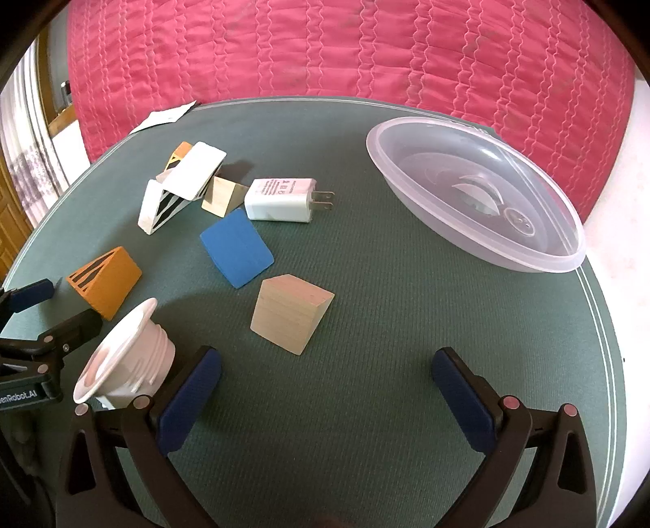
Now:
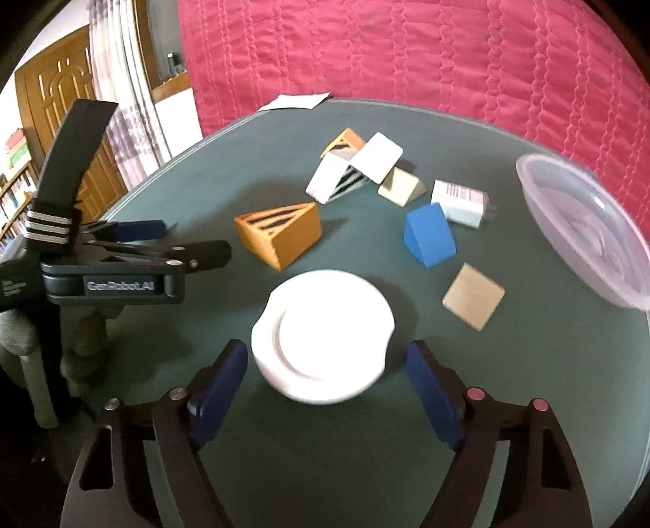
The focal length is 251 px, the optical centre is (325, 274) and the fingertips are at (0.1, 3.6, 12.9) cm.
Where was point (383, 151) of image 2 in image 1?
[201, 162]
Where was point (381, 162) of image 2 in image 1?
[197, 177]
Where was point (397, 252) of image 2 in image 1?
[209, 276]
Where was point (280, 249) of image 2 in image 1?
[98, 304]
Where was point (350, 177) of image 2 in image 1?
[170, 200]
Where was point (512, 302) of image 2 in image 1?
[354, 306]
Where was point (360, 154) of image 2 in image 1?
[175, 174]
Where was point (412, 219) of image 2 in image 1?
[205, 237]
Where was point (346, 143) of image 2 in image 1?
[178, 159]
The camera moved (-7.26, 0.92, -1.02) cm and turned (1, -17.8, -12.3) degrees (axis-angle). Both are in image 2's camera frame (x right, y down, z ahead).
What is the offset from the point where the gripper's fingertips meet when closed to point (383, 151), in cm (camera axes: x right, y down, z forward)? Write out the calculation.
In image 1: (201, 162)
Lens distortion: too large to triangulate
Depth ≈ 19.7 cm
Right of the camera ≈ 5.1 cm
Down from the camera ≈ -10.8 cm
From the fingertips = (right, down, depth) - fingertips = (5.1, -10.8, 19.7) - (0.1, 3.6, 12.9) = (5.0, -14.4, 6.8) cm
Between the fingers? no
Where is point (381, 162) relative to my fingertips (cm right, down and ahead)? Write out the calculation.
In image 1: (197, 177)
Lens distortion: too large to triangulate
Depth ≈ 19.3 cm
Right of the camera ≈ 4.7 cm
Down from the camera ≈ -9.5 cm
From the fingertips = (right, down, depth) - fingertips = (4.7, -9.5, 19.3) - (0.1, 3.6, 12.9) = (4.6, -13.1, 6.4) cm
Between the fingers? no
